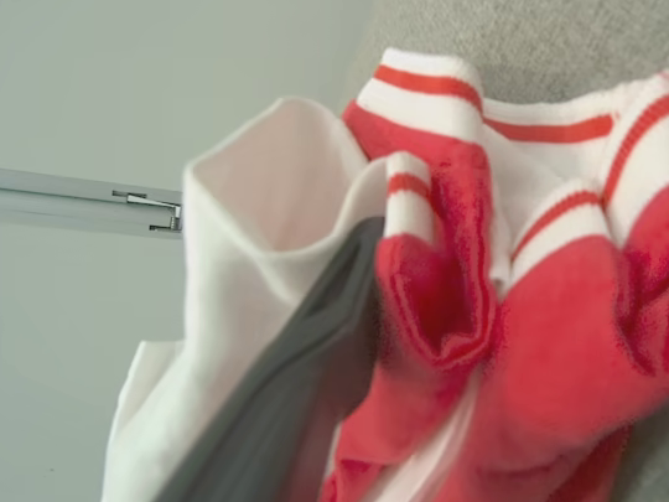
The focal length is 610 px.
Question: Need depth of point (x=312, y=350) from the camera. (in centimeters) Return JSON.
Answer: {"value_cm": 8.3}

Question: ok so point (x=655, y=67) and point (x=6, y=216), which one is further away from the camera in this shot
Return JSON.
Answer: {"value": "point (x=6, y=216)"}

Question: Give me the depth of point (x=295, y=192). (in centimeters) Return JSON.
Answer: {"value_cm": 12.4}

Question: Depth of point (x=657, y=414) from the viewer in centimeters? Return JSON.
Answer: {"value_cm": 8.7}

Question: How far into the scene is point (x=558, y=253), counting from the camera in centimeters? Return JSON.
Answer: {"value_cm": 8.1}

